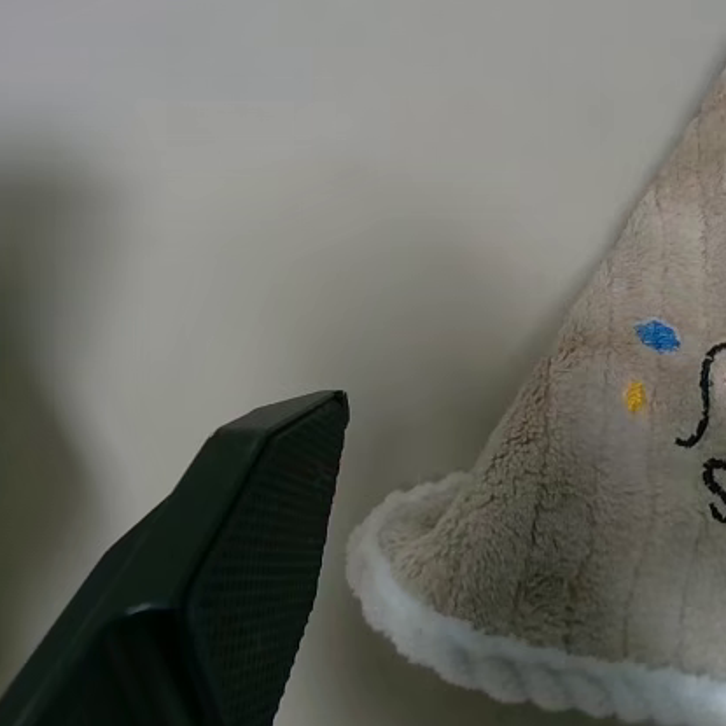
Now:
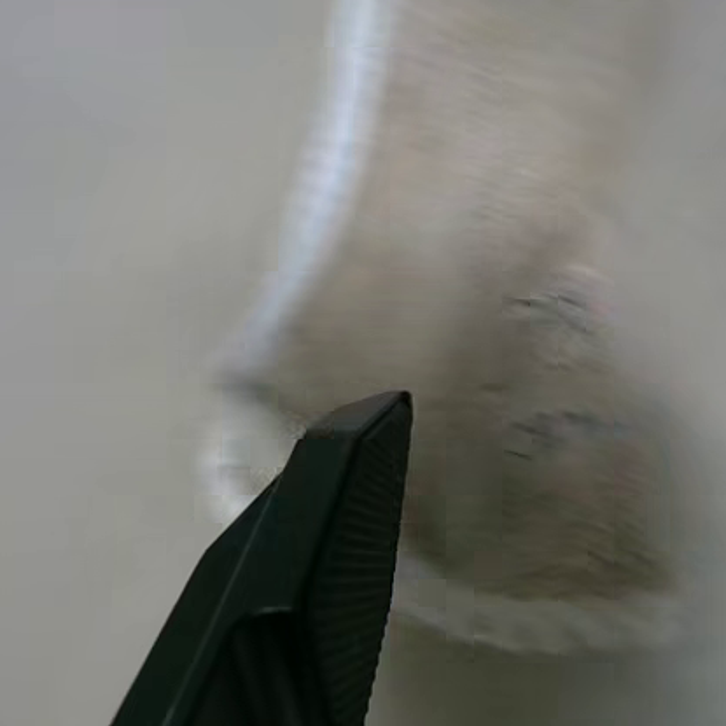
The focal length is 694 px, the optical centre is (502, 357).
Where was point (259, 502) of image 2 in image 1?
on the gripper
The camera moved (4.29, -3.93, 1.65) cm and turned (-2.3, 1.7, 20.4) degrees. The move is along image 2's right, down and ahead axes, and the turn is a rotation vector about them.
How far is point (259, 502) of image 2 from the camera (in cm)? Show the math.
In image 1: it moves with the camera, so can't triangulate
Depth ≈ 6.9 cm
